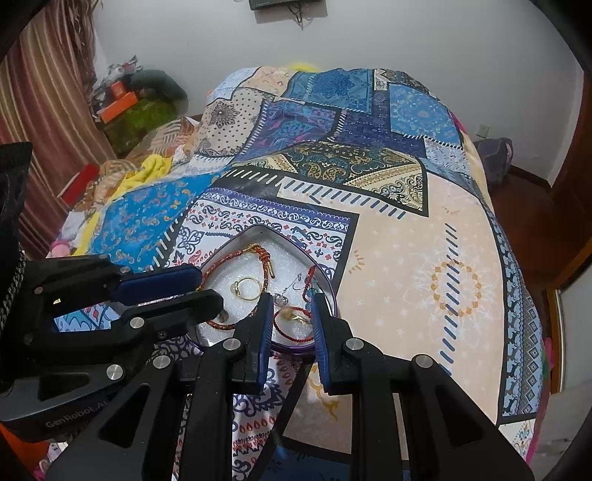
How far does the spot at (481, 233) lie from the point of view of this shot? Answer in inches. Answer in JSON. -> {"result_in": 7.2}
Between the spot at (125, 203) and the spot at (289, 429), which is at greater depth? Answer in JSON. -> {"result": "spot at (125, 203)"}
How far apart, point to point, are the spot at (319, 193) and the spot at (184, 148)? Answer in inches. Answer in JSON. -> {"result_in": 23.3}
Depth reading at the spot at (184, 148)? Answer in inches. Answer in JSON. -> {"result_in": 24.6}
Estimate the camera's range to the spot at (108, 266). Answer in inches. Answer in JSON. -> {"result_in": 4.2}
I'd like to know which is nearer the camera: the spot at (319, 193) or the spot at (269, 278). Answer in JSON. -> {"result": "spot at (269, 278)"}
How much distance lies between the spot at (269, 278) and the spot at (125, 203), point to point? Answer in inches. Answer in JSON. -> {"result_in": 11.0}
